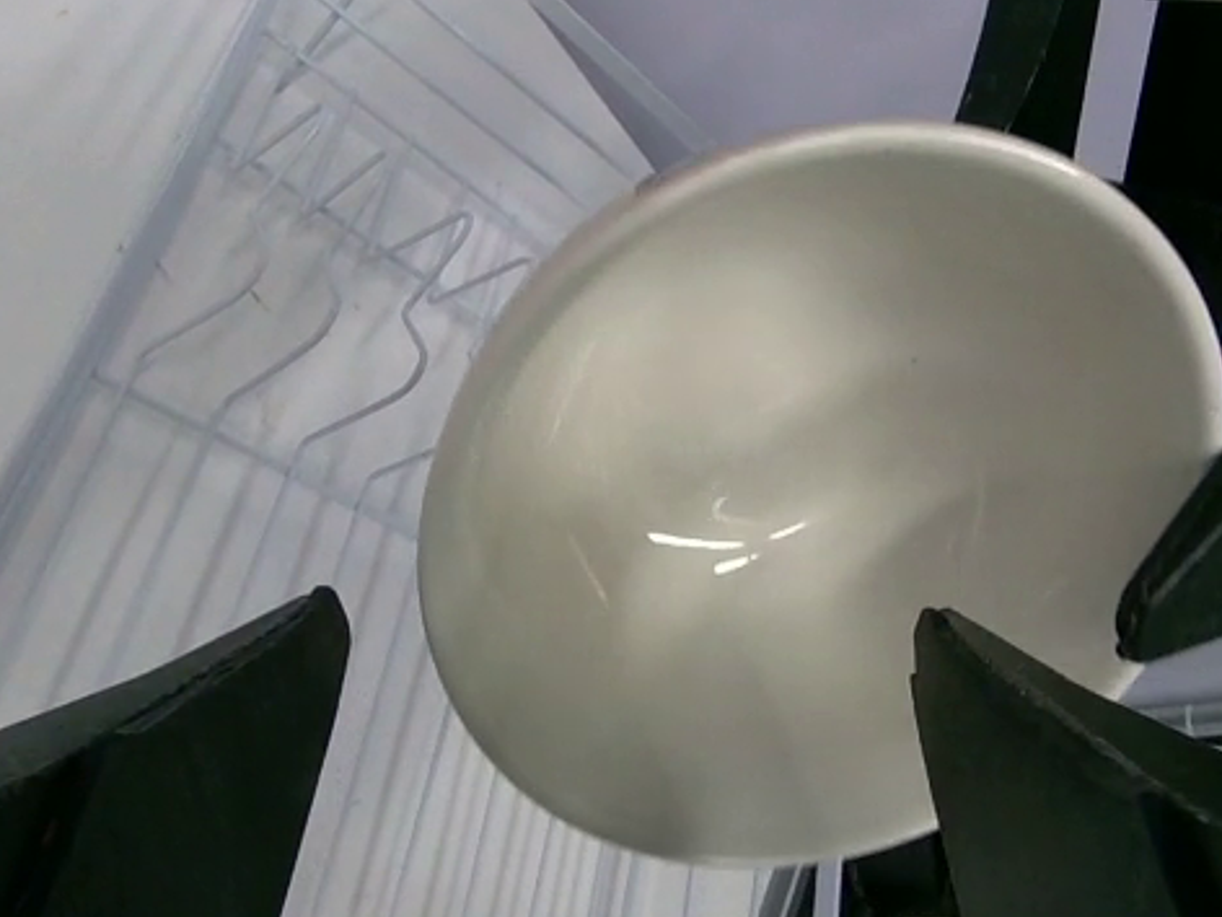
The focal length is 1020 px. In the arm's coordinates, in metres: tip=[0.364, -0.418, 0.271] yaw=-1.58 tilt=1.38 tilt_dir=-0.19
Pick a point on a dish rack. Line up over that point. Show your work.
Dish rack: pixel (402, 141)
Going straight down, the gripper lands at: (564, 644)
Offset right in the image ≈ 0.060 m, ignoring height (the point only appears left of the landing spot because of the viewpoint)
Offset up in the image ≈ 0.300 m
Image right, in the arm's axes = (cos(yaw), sin(yaw)) = (cos(-1.58), sin(-1.58)) = (-0.009, -1.000)
Image up, in the arm's axes = (-sin(yaw), cos(yaw)) = (1.000, -0.009)
Move = offset right * image right + offset up * image up = 0.060 * (-0.009, -1.000) + 0.300 * (1.000, -0.009) = (0.299, -0.063) m
Goal = tip + move = (0.364, -0.418) + (0.299, -0.063) = (0.663, -0.481) m
Length of the move = sqrt(0.299^2 + (-0.063)^2) = 0.306 m
Already lined up (within 0.02 m)? 0.306 >= 0.02, so no
